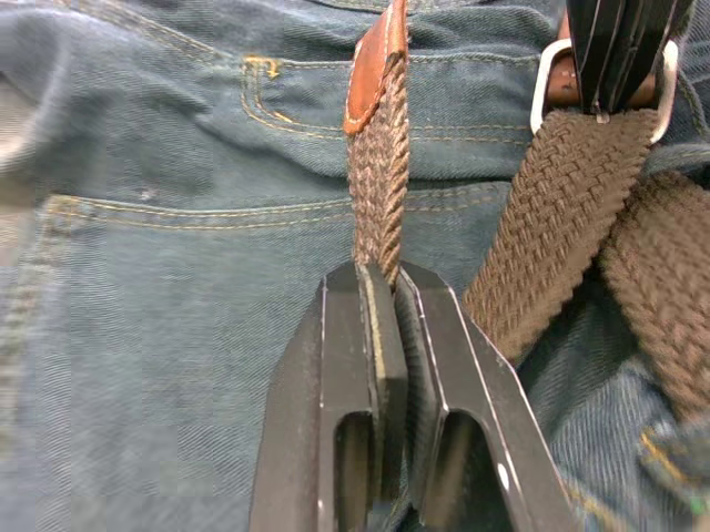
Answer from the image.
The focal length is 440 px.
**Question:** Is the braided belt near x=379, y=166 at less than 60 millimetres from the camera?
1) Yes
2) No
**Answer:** 2) No

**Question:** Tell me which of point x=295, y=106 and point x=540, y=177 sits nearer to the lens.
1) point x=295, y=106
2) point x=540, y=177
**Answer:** 2) point x=540, y=177

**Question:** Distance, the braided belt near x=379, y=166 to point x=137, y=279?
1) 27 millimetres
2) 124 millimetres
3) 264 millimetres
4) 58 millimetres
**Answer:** 2) 124 millimetres

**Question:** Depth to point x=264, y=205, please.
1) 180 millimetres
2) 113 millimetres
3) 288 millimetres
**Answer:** 1) 180 millimetres

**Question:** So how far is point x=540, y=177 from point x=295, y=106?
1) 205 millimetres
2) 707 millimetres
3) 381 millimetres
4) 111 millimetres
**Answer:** 4) 111 millimetres

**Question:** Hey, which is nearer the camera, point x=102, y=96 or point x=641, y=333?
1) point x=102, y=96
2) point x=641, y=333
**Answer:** 2) point x=641, y=333

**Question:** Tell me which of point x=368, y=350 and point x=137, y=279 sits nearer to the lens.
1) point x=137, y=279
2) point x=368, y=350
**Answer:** 2) point x=368, y=350

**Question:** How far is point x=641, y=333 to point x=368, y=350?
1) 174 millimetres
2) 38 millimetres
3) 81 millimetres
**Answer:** 3) 81 millimetres

